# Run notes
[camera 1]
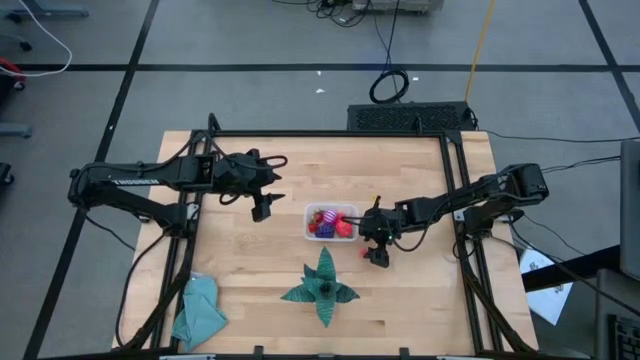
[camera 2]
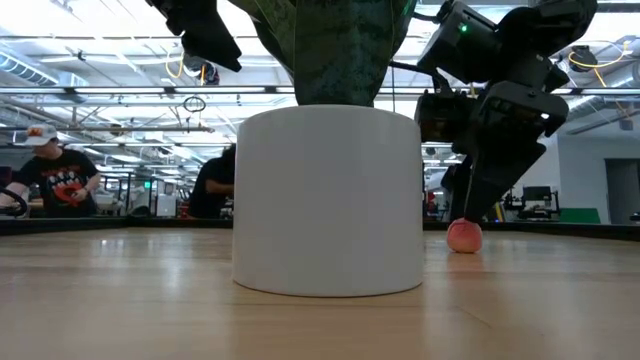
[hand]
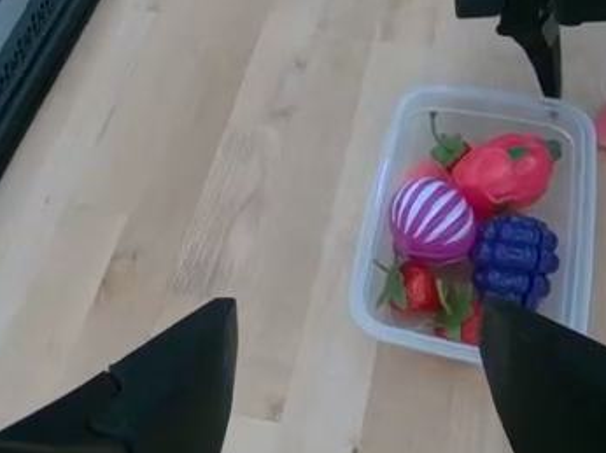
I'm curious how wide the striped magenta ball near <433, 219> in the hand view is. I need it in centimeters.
5.0cm
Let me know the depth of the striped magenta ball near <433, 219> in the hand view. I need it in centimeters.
32.2cm
